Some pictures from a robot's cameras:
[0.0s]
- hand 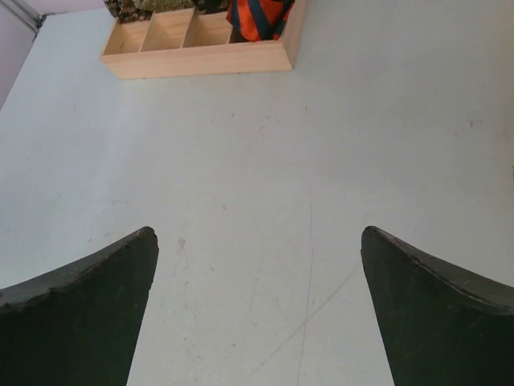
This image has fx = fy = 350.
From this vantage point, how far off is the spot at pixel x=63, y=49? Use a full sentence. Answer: The spot at pixel x=63, y=49 has a depth from the camera of 69.2 centimeters.
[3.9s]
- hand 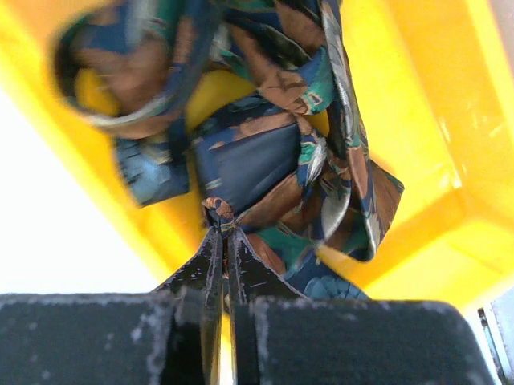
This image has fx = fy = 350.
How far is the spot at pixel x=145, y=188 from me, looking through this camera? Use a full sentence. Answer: In this image, the depth of the spot at pixel x=145, y=188 is roughly 20.6 centimeters.
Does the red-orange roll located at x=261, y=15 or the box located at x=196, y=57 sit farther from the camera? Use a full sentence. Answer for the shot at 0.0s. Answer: Of the two, the red-orange roll located at x=261, y=15 and the box located at x=196, y=57, the farther is the box.
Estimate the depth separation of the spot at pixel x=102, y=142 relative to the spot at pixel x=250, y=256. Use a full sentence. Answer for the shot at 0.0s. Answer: Behind the spot at pixel x=250, y=256, at a greater camera distance, sits the spot at pixel x=102, y=142, by 15.2 centimeters.
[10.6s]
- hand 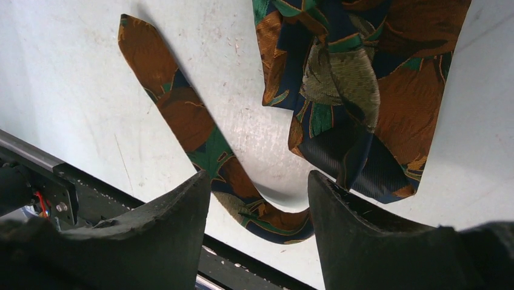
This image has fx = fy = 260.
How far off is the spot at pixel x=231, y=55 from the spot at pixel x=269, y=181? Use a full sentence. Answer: The segment joining the spot at pixel x=269, y=181 and the spot at pixel x=231, y=55 has a length of 10.4 centimeters.
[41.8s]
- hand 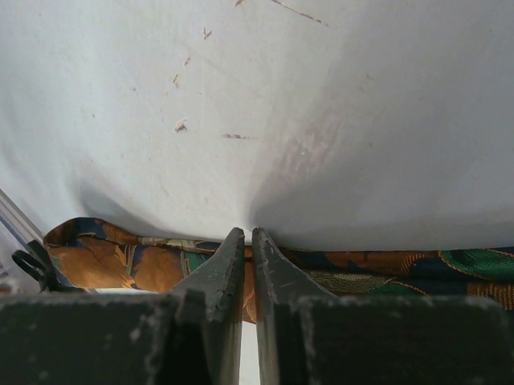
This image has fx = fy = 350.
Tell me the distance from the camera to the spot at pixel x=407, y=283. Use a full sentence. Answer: The estimated depth of the spot at pixel x=407, y=283 from the camera is 11.1 centimeters.
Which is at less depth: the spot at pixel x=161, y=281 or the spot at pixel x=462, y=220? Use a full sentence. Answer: Out of the spot at pixel x=161, y=281 and the spot at pixel x=462, y=220, closest to the camera is the spot at pixel x=462, y=220.
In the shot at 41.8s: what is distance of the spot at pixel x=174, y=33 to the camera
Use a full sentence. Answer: From where the picture was taken, the spot at pixel x=174, y=33 is about 13.1 centimeters away.
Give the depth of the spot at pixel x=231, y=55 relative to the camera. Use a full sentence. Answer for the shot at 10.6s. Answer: Relative to the camera, the spot at pixel x=231, y=55 sits at a depth of 19.3 centimeters.
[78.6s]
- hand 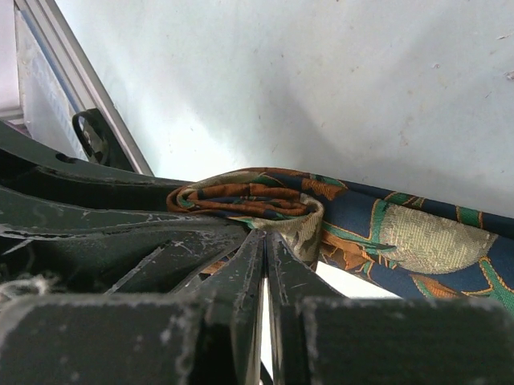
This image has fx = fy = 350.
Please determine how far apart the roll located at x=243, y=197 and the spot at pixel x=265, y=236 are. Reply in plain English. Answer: Straight-line distance, the roll located at x=243, y=197 to the spot at pixel x=265, y=236: 3.3 centimeters.
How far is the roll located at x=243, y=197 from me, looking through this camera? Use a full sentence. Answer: The scene depth at the roll located at x=243, y=197 is 16.8 centimeters.
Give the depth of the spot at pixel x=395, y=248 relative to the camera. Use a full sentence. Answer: From the lens, the spot at pixel x=395, y=248 is about 14.0 centimeters away.
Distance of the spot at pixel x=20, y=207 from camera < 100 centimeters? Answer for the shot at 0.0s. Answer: yes
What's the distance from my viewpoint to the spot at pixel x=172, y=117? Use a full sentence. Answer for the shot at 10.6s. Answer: The spot at pixel x=172, y=117 lies at roughly 20.9 centimeters from the camera.
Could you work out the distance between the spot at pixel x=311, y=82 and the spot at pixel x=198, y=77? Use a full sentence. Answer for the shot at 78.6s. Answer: A straight line from the spot at pixel x=311, y=82 to the spot at pixel x=198, y=77 would be 8.9 centimeters long.
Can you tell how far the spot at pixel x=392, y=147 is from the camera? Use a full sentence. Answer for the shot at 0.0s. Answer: The distance from the camera to the spot at pixel x=392, y=147 is 39.6 centimeters.
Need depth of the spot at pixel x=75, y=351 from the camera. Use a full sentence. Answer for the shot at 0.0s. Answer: In camera coordinates, the spot at pixel x=75, y=351 has a depth of 8.4 centimeters.
